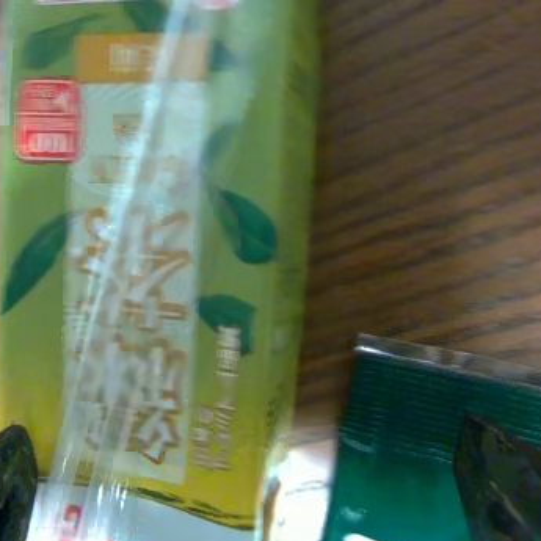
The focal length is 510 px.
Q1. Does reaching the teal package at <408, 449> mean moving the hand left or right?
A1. right

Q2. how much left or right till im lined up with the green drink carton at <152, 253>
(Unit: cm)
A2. left 1.4 centimetres

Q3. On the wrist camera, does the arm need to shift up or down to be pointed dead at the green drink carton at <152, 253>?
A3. up

